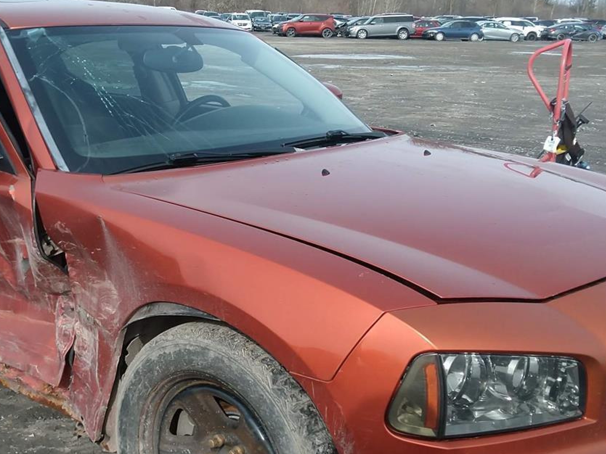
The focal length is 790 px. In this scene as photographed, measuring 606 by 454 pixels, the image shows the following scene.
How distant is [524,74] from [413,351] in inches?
954

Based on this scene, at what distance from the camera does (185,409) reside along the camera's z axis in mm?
2303

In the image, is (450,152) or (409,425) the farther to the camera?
(450,152)

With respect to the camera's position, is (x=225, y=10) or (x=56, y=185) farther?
(x=225, y=10)

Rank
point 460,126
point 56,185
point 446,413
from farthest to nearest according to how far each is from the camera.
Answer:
point 460,126 → point 56,185 → point 446,413

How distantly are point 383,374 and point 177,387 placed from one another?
74 cm

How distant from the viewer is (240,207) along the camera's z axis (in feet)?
7.42

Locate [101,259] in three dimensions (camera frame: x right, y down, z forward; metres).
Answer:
(-0.62, 0.10, 2.38)

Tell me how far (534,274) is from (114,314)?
122 centimetres

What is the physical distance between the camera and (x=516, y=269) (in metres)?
2.07

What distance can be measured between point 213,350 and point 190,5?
82.7 m

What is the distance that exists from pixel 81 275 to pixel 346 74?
67.0 ft

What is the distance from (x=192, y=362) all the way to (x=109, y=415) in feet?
1.86

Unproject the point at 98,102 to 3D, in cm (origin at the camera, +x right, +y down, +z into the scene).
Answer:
(-74, -45, 283)

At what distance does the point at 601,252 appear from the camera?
7.49ft

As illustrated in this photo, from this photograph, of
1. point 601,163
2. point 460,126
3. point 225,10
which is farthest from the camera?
point 225,10

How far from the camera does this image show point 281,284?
76.6 inches

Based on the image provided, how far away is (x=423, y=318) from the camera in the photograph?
181 centimetres

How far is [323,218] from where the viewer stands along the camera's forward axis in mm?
2224

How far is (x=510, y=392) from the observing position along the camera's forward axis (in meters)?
1.88

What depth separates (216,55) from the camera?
352 cm

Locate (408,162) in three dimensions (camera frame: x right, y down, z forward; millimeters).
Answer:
(380, -233, 2964)

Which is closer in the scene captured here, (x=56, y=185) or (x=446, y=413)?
(x=446, y=413)
